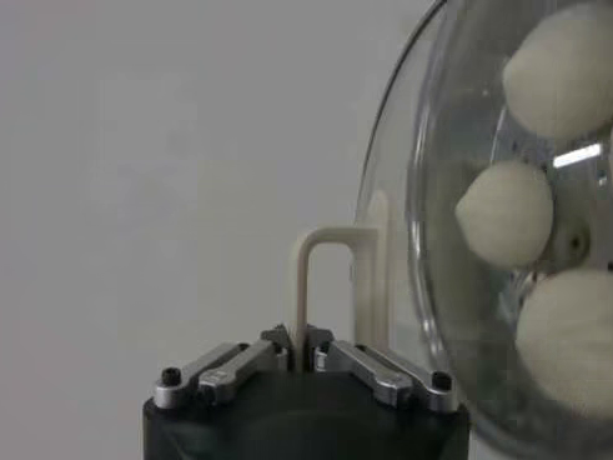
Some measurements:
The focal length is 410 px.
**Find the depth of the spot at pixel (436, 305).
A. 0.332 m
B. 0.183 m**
A

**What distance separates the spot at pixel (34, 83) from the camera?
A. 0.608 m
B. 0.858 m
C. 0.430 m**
A

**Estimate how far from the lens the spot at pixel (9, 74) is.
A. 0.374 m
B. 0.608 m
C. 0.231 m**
B

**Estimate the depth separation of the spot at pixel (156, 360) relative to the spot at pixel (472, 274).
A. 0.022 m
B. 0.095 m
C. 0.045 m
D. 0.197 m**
D

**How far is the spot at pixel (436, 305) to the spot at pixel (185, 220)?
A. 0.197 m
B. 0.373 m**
B

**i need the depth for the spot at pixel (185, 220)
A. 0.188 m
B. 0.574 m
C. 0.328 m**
B

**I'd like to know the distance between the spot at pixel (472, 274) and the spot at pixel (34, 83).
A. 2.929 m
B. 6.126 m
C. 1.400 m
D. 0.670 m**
D

